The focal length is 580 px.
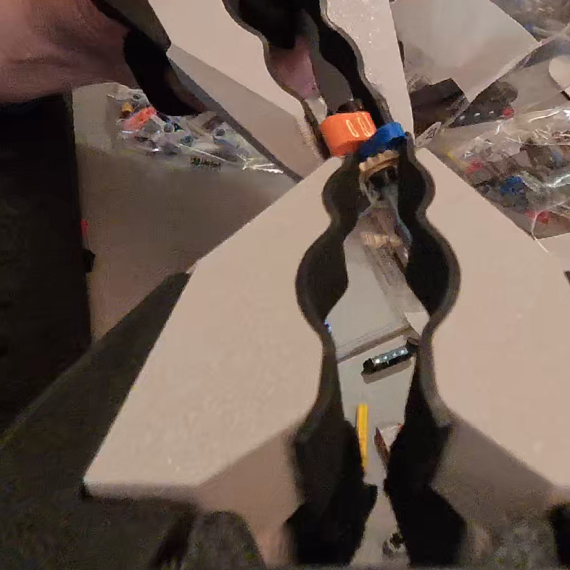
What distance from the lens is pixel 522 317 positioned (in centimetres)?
8.2

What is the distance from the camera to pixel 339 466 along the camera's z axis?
9.10 inches

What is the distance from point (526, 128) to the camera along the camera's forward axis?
12.79 inches

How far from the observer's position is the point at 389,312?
10.87 inches

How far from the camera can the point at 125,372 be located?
82 millimetres

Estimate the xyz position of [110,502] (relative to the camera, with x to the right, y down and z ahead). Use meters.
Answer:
(-0.017, 0.022, 0.069)

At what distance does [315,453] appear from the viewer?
0.246 ft

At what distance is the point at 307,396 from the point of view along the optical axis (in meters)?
0.08

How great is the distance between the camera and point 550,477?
63 millimetres

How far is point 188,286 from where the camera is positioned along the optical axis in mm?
95
